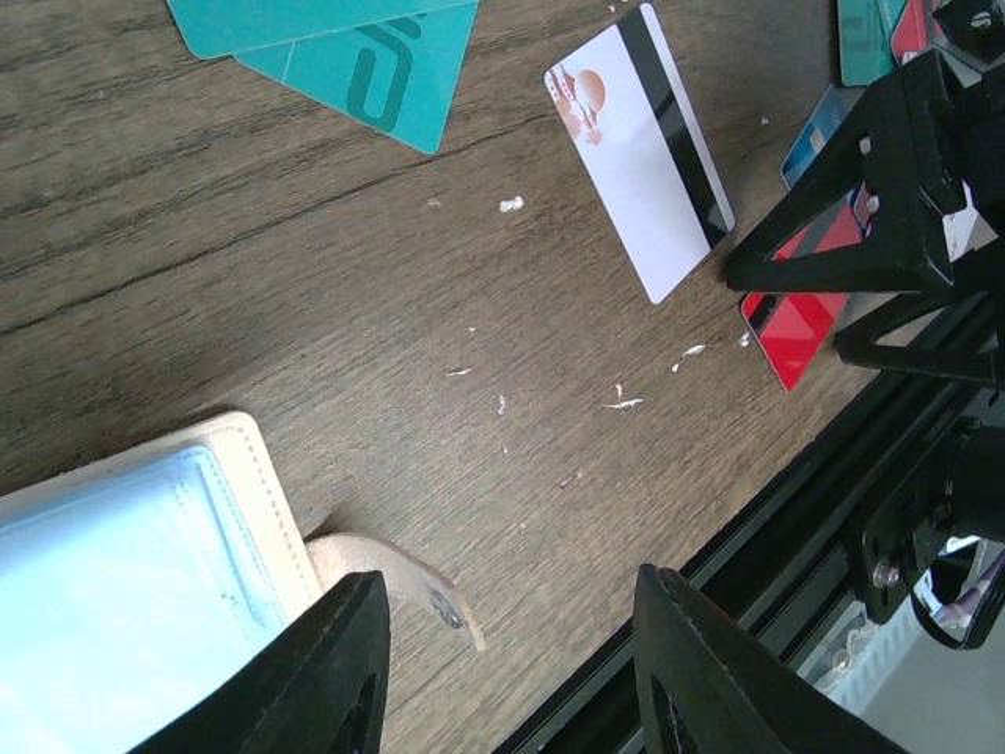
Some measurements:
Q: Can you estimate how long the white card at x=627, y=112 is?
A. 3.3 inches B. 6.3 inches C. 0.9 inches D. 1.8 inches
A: A
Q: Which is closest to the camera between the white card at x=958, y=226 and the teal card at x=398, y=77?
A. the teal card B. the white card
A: A
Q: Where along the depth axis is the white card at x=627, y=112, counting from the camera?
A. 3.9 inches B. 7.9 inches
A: B
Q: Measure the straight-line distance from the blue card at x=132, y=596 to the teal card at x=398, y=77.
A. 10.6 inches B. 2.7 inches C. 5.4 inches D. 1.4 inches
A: C
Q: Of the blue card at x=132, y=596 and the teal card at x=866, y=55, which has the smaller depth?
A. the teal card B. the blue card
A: B
